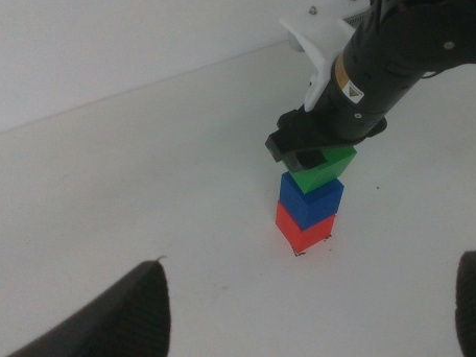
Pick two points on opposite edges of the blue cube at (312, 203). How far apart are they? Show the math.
True span ≈ 6.6 cm
Edges: (279, 199), (337, 206)
Span in the image = √((337 − 279)² + (206 − 199)²) = 58 px
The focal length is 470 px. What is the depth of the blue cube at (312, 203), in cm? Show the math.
Distance from the camera = focal length × true span / span in the image = 470 × 6.6 / 58 = 53.5 cm
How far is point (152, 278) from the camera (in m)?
0.107
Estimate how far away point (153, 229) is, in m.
0.577
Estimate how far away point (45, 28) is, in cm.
59.5
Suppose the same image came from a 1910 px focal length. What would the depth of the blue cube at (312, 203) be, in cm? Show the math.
Distance from the camera = focal length × true span / span in the image = 1910 × 6.6 / 58 = 217.3 cm
